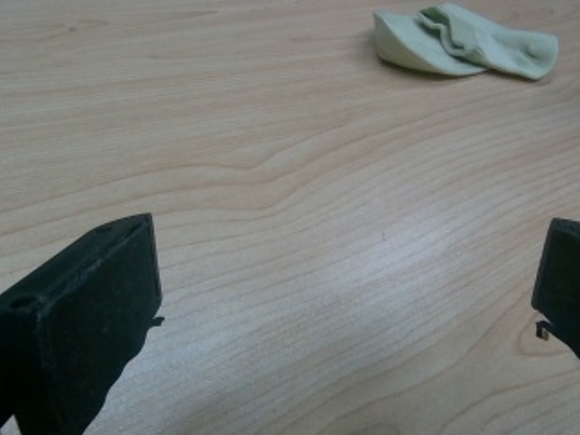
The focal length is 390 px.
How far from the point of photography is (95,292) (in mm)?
68

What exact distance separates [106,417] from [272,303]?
0.191 ft

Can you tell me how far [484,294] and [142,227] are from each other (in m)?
0.124

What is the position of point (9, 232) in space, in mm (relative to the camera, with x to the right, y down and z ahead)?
(-103, 6, 150)

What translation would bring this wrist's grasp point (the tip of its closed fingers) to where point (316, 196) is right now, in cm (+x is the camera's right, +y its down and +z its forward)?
(-0.4, -1.7, 5.9)

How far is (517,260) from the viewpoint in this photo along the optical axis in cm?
15.5

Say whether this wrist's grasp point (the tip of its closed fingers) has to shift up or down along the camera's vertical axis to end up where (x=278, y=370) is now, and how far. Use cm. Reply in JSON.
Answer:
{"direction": "down", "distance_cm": 4.0}

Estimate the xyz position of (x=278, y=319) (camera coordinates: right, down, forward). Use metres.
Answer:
(-0.004, 0.035, 0.134)

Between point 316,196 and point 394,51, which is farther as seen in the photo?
point 394,51

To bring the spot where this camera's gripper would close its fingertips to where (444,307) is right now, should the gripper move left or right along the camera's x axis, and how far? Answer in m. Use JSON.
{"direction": "right", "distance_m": 0.041}

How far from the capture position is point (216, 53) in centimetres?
24.6

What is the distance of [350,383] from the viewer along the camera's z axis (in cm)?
12.1

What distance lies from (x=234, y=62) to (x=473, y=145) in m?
0.147

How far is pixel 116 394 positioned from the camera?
0.381 feet

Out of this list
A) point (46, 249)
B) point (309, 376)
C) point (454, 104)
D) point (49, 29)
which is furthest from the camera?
point (49, 29)

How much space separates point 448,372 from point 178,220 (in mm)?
113

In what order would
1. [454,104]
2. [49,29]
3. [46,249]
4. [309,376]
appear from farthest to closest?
[49,29], [454,104], [46,249], [309,376]

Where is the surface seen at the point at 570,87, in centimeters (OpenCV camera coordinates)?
(18.7, -8.7, 25.1)

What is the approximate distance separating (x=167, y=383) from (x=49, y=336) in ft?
0.227

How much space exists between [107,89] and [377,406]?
200 millimetres

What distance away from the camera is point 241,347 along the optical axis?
0.416 feet

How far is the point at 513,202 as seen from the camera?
17.7 centimetres

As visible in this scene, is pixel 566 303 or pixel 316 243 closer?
pixel 566 303

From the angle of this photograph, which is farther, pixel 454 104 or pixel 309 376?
pixel 454 104

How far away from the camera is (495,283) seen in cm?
14.7

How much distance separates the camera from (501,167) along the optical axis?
0.192 metres

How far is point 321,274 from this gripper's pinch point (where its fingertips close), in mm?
36
